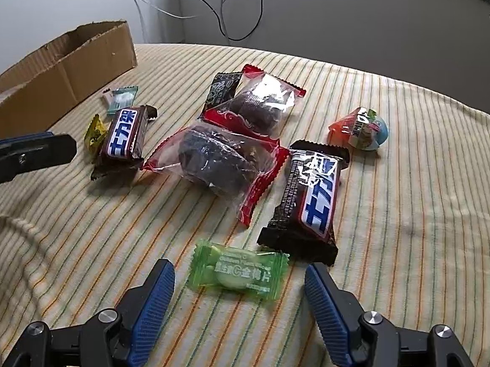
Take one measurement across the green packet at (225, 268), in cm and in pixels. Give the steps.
Physical span ≈ 4.7 cm
Edge pixels: (191, 263), (283, 278)
Span in pixels = √((283 − 191)² + (278 − 263)²) = 93 px
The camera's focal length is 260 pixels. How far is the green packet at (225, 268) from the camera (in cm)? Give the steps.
Distance from the camera = focal length × physical span ÷ span in pixels = 260 × 4.7 ÷ 93 = 13.1 cm
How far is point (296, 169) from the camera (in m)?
0.146
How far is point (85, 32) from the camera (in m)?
0.294
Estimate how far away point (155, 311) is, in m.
0.089
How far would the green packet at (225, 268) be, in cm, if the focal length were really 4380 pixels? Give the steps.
Distance from the camera = focal length × physical span ÷ span in pixels = 4380 × 4.7 ÷ 93 = 221.4 cm
